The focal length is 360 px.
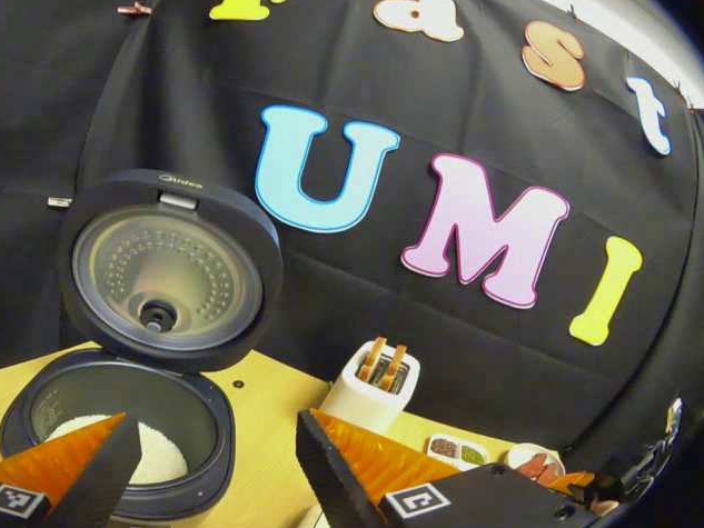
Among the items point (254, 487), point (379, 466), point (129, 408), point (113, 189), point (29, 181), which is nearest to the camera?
point (379, 466)

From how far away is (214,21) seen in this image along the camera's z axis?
767mm

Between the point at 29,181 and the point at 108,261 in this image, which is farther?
the point at 29,181

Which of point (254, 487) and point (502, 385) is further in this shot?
point (502, 385)

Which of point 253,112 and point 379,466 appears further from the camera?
point 253,112

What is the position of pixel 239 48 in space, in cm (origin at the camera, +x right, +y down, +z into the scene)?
(-24.8, -67.6, 77.7)

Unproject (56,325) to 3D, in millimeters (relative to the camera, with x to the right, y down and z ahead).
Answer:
(-899, 240, 811)

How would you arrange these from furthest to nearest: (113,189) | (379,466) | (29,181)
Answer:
(29,181)
(113,189)
(379,466)

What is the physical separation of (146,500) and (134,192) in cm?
30.4

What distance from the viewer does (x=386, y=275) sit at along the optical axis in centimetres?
82.7

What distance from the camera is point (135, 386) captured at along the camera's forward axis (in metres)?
0.346

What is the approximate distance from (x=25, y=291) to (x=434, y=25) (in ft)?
4.647

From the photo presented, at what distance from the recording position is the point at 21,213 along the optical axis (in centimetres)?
60.4

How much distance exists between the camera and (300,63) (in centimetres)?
77.4

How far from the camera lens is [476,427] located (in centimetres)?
84.4

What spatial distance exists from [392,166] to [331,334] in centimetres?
46.8

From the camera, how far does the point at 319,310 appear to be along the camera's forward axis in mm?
852

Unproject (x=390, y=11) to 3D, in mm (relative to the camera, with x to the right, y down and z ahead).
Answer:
(189, -733, 723)

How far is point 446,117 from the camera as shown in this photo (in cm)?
76.6

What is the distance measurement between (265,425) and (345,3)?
114.1cm

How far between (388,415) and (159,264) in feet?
1.405

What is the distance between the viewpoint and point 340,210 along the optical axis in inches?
32.21

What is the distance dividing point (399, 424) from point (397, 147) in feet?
2.260
